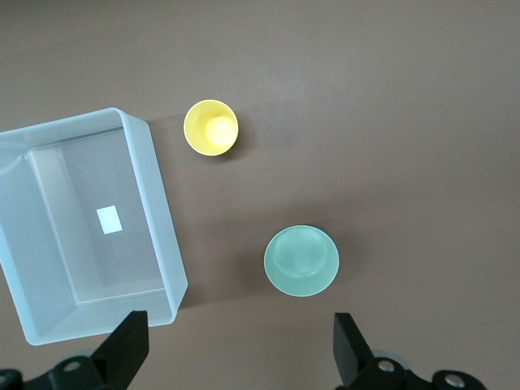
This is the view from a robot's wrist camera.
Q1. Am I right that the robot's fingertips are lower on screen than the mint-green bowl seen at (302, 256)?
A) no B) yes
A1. B)

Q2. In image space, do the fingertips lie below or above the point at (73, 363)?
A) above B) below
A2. A)

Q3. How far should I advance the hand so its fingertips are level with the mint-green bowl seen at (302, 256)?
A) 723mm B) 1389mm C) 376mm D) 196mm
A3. C)

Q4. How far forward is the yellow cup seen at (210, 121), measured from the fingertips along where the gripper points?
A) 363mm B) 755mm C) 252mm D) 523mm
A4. A)

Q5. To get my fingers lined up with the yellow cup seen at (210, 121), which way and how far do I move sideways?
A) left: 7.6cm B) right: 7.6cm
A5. A)

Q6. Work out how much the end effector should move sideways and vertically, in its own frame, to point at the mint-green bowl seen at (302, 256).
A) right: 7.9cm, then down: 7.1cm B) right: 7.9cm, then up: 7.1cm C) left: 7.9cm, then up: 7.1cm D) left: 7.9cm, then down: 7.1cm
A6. A)

